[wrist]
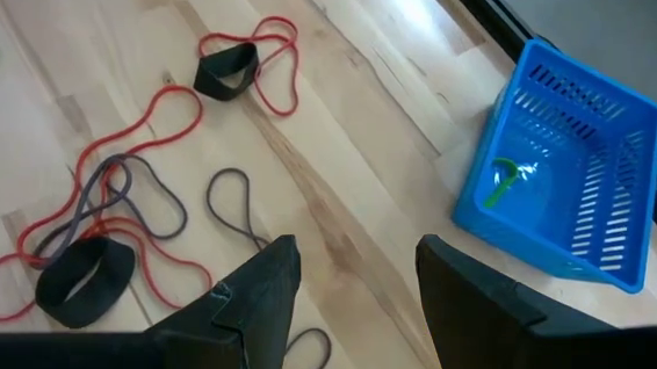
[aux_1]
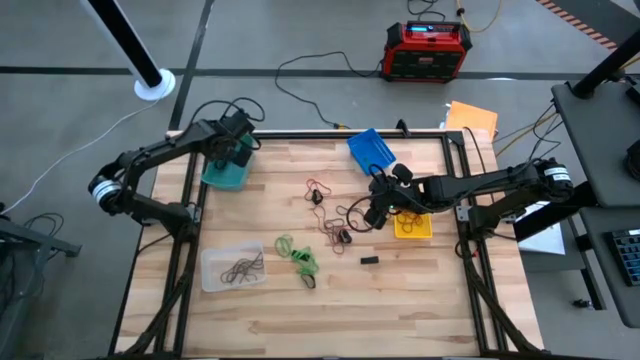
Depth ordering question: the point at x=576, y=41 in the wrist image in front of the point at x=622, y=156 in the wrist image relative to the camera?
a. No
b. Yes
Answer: a.
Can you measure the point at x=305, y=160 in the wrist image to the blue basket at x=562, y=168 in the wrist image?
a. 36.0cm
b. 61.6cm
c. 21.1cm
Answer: c.
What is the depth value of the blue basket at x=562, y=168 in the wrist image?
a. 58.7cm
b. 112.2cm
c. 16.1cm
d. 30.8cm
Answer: d.
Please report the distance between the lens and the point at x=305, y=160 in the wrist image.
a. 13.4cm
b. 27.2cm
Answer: b.
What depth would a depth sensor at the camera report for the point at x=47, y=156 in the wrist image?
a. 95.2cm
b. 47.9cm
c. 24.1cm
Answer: c.
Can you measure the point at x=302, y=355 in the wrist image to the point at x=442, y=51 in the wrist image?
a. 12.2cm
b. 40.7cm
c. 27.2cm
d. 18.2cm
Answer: c.
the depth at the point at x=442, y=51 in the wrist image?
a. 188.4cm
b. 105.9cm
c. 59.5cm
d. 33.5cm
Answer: d.
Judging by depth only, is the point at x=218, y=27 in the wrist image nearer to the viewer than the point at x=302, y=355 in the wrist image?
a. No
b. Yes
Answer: a.
